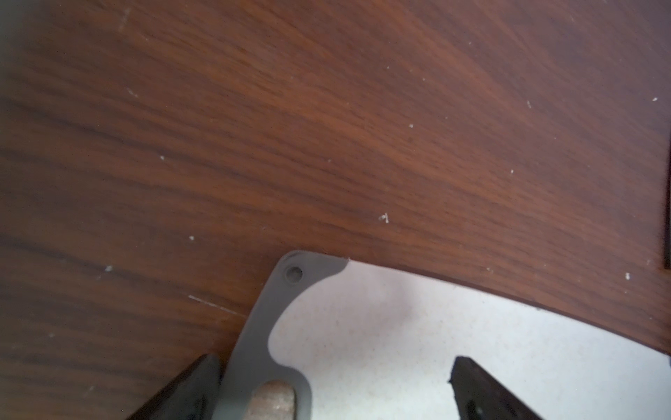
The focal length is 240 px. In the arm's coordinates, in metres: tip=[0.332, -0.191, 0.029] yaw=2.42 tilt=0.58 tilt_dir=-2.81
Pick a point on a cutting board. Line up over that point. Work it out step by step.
Cutting board: at (360, 331)
Spot straight below the gripper: (329, 346)
Gap right in the image ≈ 0.014 m
Gap up in the image ≈ 0.005 m
Image right, in the arm's axes = (cos(yaw), sin(yaw)) = (cos(2.42), sin(2.42)) = (-0.751, 0.661)
Image up, in the arm's axes = (-sin(yaw), cos(yaw)) = (-0.661, -0.751)
Move = gap right · image right + gap up · image up = 0.014 · (-0.751, 0.661) + 0.005 · (-0.661, -0.751) = (-0.014, 0.005) m
Target = tip + move = (0.332, -0.191) + (-0.014, 0.005) = (0.318, -0.186) m
Length of the move = √((-0.014)² + 0.005²) = 0.015 m
Lined up before the move (within 0.02 m)? 0.015 < 0.02, so yes
